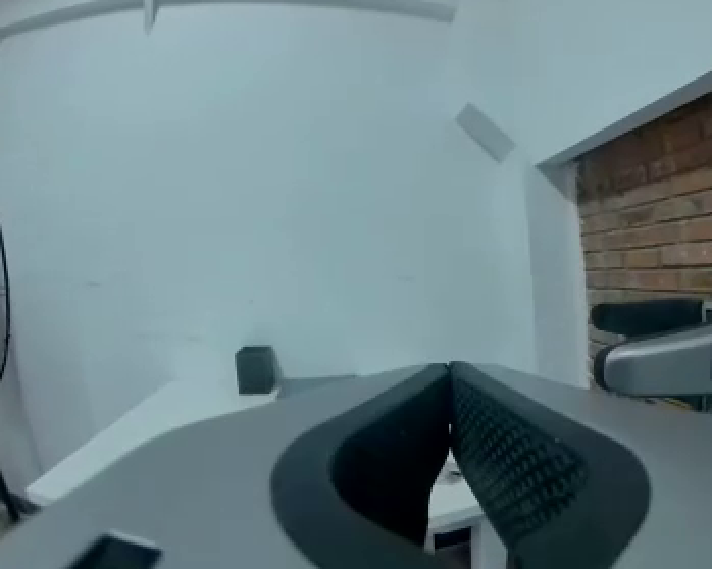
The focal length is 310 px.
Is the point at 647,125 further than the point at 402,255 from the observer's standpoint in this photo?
No

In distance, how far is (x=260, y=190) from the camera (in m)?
1.007

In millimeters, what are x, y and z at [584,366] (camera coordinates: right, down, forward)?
(781, 335, 911)

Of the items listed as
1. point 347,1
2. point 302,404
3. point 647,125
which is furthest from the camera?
point 347,1

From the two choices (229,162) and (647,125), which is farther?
(229,162)

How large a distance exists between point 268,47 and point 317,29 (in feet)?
0.666

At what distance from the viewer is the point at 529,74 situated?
0.776 metres

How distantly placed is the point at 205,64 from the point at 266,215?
637 mm

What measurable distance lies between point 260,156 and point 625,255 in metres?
1.214

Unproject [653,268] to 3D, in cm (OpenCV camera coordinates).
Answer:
(78.1, -0.3, 58.1)

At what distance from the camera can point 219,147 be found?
3.260 feet

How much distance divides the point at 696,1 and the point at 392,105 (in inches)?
38.37

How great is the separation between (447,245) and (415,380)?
993 mm

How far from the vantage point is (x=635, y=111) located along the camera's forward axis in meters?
0.432

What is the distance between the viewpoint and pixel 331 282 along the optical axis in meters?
1.029

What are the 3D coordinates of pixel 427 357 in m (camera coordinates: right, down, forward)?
(0.234, 0.258, 1.053)

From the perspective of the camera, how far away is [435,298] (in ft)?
3.421

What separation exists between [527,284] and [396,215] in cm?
50.2

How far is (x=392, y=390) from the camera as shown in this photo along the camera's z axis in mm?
95

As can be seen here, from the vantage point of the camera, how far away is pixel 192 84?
3.200ft

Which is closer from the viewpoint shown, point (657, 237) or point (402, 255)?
point (657, 237)

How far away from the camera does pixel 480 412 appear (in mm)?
90

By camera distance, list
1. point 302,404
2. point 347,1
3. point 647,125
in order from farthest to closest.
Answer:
point 347,1, point 647,125, point 302,404
